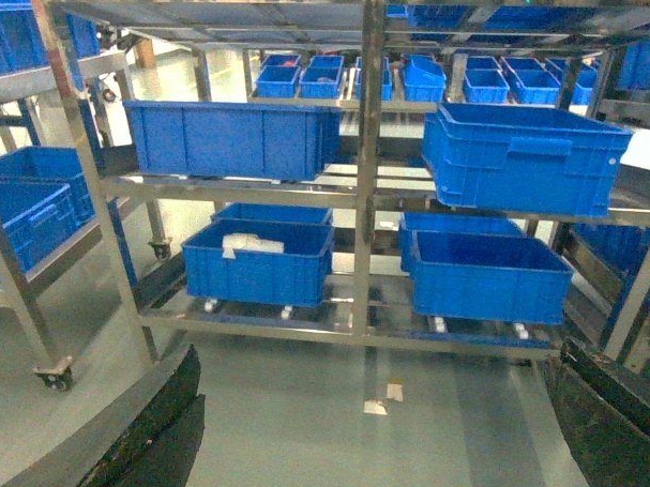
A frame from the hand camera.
**Question:** Which one is more distant from the lens: the point at 217,147 or the point at 518,195?
Options: the point at 217,147 | the point at 518,195
**Answer:** the point at 217,147

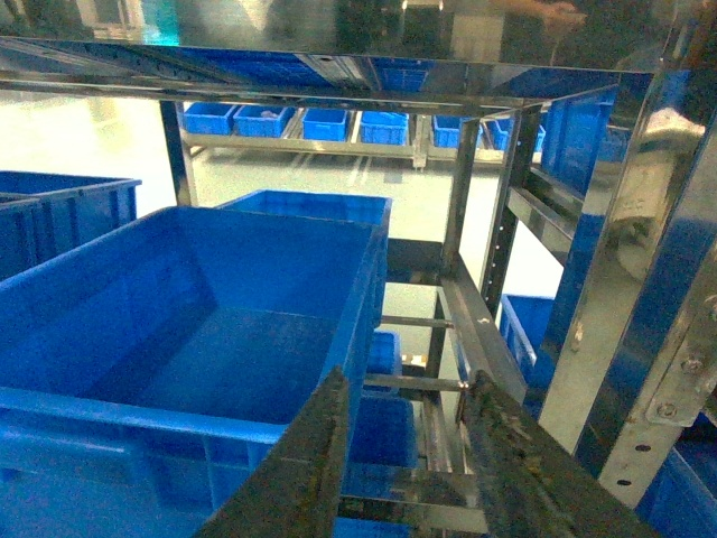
**Question:** Which one is more distant from the lens: the point at 336,444 or the point at 196,311?
Options: the point at 196,311 | the point at 336,444
**Answer:** the point at 196,311

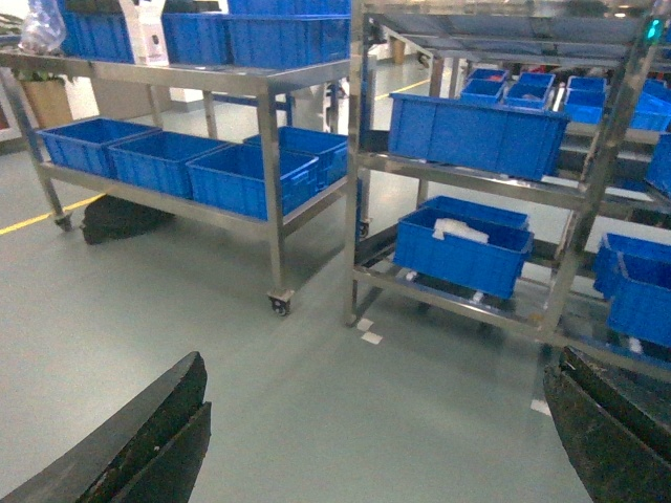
**Question:** Which one is more distant from the lens: the point at 489,157 or the point at 644,453?
Options: the point at 489,157 | the point at 644,453
**Answer:** the point at 489,157

